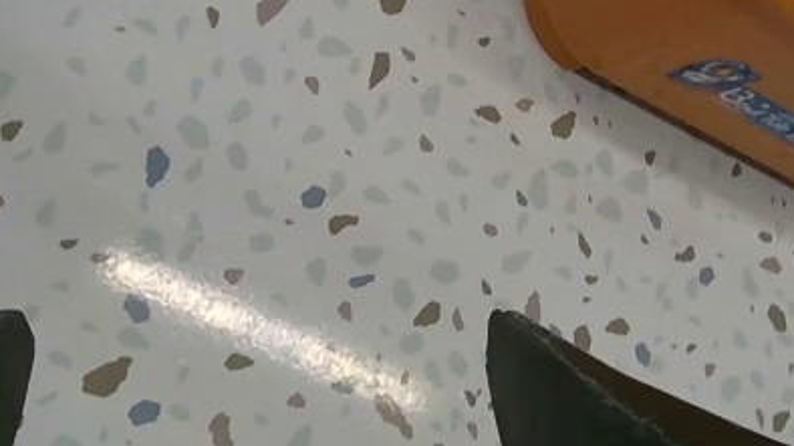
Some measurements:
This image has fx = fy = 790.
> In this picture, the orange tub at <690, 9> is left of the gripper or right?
right
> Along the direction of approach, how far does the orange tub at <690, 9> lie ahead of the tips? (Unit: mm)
approximately 261 millimetres
